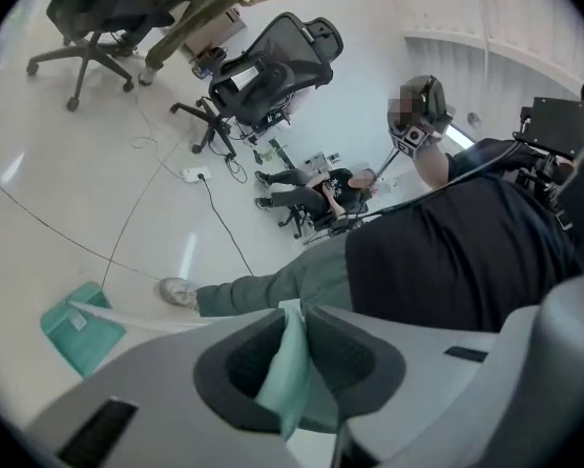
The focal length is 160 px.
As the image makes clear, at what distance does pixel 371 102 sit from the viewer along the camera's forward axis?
3.563 m

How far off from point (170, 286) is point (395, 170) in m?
7.021

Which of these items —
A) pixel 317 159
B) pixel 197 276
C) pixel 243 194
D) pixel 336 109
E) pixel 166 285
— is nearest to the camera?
pixel 166 285

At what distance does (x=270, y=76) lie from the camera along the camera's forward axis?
107.0cm

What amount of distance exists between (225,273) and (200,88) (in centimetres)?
314.9

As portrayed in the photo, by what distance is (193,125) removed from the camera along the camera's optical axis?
1710 millimetres

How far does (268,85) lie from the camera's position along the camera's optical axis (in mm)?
1132

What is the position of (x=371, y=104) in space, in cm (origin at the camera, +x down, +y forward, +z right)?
(-389.4, 363.2, 238.7)

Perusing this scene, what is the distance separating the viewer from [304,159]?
570.5cm

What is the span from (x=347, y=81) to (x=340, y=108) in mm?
862

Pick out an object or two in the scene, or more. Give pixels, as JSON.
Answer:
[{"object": "green dustpan", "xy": [75, 327]}]

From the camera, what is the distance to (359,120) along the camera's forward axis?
4155 mm

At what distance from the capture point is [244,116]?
1349mm

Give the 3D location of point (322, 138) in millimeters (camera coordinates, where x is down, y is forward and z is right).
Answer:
(-3306, 4903, 1060)

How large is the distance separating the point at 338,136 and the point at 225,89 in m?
4.703

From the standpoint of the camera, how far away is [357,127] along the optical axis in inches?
173.03

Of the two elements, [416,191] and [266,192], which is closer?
[266,192]

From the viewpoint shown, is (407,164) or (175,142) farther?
(407,164)
